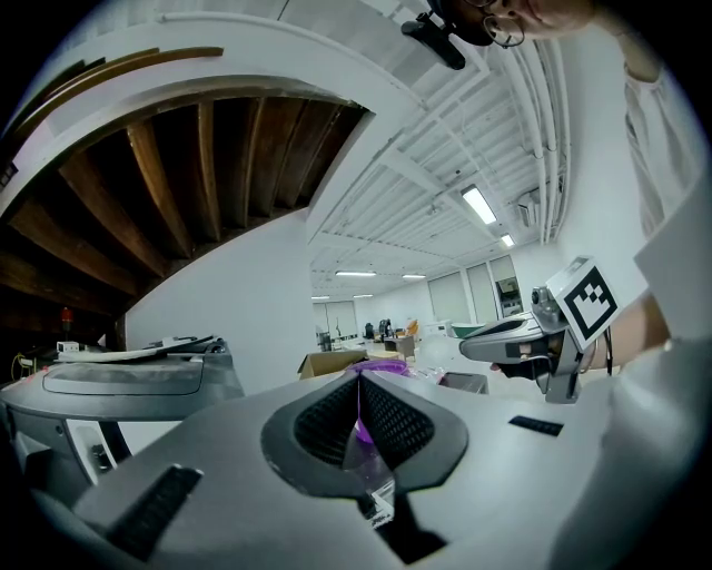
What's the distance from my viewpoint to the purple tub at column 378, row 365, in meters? 0.4 metres
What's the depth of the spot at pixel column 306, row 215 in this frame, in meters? 1.8 metres
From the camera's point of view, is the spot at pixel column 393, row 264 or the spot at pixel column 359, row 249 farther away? the spot at pixel column 393, row 264
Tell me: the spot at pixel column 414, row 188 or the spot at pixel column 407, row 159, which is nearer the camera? the spot at pixel column 407, row 159
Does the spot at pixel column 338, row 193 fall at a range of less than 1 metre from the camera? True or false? false
